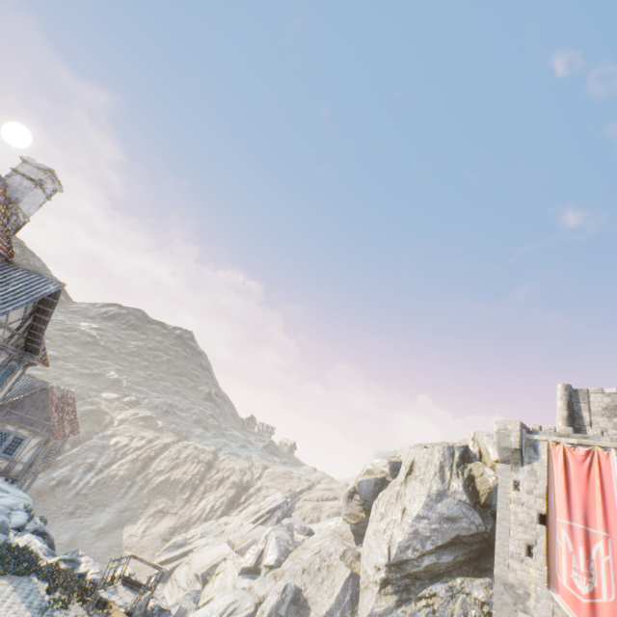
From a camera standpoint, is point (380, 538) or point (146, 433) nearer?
point (380, 538)

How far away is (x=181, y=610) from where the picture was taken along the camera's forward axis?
27906mm

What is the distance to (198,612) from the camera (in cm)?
2664

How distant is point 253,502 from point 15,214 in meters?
51.2

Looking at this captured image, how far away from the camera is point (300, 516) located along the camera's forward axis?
48375 millimetres

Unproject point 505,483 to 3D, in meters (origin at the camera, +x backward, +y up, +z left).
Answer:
(-20.89, -11.85, -13.35)

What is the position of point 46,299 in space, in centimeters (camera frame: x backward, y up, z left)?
(-1304, 39, 1106)

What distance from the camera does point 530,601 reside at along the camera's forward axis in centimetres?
1716

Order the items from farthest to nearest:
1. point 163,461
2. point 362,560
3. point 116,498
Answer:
point 163,461 > point 116,498 > point 362,560

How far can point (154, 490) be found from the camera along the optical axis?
1849 inches

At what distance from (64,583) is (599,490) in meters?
26.2

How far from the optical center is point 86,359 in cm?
7962

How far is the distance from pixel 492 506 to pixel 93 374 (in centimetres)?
8275

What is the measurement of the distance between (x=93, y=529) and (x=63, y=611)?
115 ft

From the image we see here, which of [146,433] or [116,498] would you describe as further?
[146,433]

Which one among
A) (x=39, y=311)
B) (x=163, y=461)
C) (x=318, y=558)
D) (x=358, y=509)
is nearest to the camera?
(x=39, y=311)

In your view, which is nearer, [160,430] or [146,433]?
[146,433]

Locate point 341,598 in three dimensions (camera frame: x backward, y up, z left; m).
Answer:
(-25.11, -23.58, -2.71)

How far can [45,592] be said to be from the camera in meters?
11.3

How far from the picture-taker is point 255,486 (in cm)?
5572

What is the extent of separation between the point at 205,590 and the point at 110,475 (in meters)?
24.1

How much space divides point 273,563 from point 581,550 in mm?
26112

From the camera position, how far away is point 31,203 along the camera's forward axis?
14.4m
